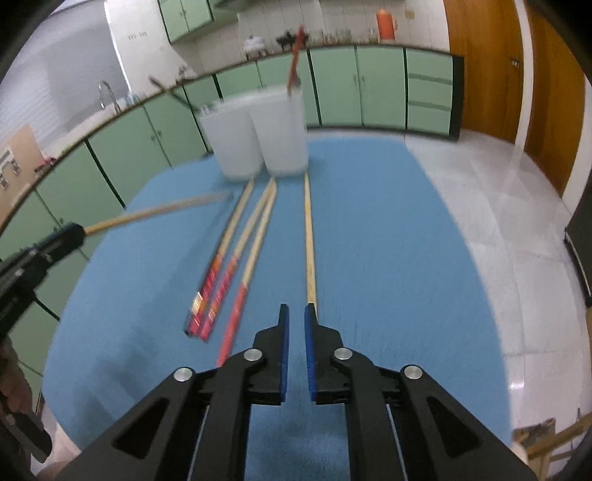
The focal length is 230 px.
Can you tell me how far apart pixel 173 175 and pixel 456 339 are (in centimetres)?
55.9

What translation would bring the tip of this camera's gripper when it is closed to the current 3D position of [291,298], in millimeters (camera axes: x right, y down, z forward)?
(-5, 3, 61)

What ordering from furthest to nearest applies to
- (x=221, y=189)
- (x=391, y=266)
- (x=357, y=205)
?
(x=221, y=189)
(x=357, y=205)
(x=391, y=266)

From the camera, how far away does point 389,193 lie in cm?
26.1

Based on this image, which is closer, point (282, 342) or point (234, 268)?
point (282, 342)

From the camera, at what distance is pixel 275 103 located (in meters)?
0.24

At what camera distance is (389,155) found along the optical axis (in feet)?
1.07

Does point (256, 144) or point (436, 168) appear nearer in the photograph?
point (256, 144)

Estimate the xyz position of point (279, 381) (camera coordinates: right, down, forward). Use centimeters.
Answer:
(-0.6, 4.2, 6.5)

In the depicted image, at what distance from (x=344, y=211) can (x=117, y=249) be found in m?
0.36

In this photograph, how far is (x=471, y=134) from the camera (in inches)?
58.98

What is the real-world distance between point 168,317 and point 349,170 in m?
0.30

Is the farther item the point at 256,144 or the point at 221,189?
the point at 221,189

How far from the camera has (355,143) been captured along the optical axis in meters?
0.37

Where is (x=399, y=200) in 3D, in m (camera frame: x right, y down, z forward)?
(0.124, -0.062, 0.249)

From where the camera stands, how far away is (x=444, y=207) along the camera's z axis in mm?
230

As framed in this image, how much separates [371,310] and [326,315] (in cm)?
3.6

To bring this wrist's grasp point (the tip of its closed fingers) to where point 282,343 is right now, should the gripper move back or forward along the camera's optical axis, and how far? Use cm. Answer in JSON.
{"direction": "back", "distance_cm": 4.6}

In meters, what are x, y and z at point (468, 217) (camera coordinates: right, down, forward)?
(0.820, -0.166, 0.850)

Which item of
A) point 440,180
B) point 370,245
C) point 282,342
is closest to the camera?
point 282,342

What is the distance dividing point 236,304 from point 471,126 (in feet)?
8.66

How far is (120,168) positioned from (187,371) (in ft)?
5.21

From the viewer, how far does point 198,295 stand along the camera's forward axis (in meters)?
0.20

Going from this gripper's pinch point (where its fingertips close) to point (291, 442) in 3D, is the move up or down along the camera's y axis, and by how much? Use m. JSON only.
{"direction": "down", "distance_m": 0.091}

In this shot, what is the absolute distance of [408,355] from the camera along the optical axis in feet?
0.45

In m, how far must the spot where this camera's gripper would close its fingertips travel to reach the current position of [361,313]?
0.07

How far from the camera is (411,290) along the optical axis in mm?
172
